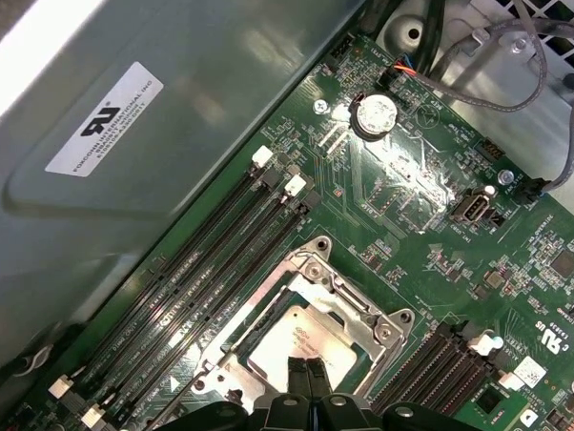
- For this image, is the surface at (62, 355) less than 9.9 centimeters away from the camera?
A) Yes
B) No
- B)
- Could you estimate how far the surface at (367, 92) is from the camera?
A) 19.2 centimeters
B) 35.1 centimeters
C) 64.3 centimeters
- A)
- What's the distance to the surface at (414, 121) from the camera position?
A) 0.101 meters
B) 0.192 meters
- B)
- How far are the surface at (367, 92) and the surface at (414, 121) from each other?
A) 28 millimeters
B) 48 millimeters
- A)
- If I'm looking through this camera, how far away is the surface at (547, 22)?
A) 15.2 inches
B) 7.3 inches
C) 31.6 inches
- B)
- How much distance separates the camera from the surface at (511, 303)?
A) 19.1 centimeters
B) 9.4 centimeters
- A)
